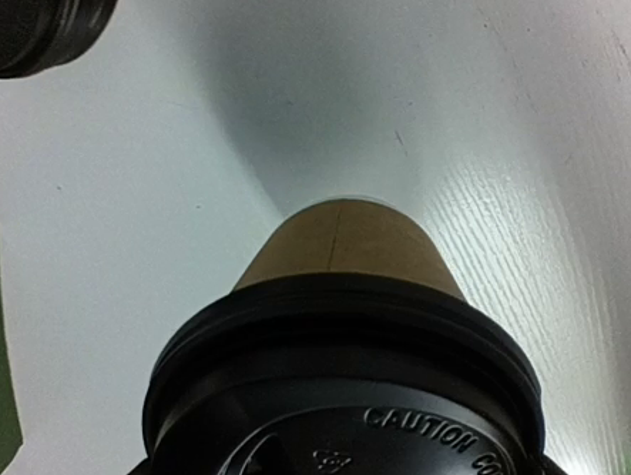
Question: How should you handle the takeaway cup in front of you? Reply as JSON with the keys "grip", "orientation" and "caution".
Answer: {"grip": "hold gently around the sides without squeezing hard", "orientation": "keep it upright", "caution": "it may hold hot liquid, and the lid could come off if pulled"}

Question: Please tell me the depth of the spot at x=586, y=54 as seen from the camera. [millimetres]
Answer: 165 millimeters

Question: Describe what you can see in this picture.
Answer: A takeaway cup with a lid embossed with a caution warning is seen close up over a pale, scuffed surface, with part of another dark, rounded object in the top left corner.

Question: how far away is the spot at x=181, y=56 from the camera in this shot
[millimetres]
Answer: 199 millimeters

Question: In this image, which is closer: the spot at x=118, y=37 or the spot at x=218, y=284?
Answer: The spot at x=118, y=37

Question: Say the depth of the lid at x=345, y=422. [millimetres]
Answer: 77 millimeters

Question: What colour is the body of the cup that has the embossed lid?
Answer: The body of the cup is brown.

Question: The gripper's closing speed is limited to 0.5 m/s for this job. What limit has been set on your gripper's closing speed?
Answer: The closing speed is limited to 0.5 m/s.

